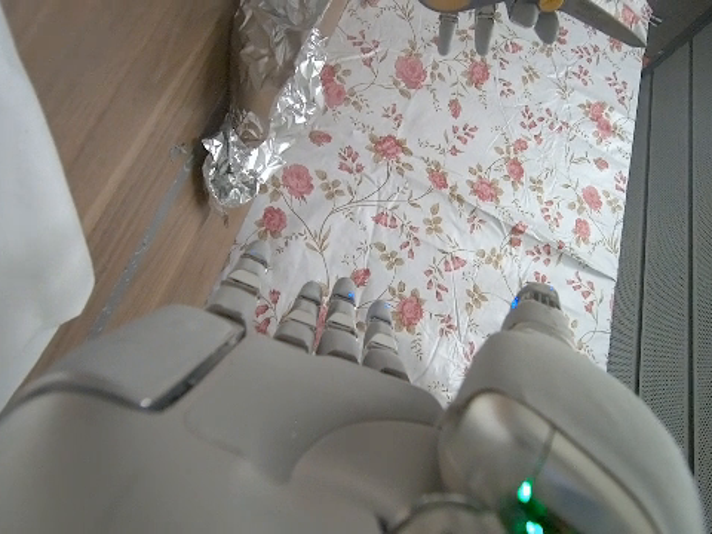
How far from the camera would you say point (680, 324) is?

I'd say 1213 mm.

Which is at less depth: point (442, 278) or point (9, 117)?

Point (9, 117), I think.

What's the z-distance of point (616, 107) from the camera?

About 902 mm.

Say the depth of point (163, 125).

Approximately 291 mm.

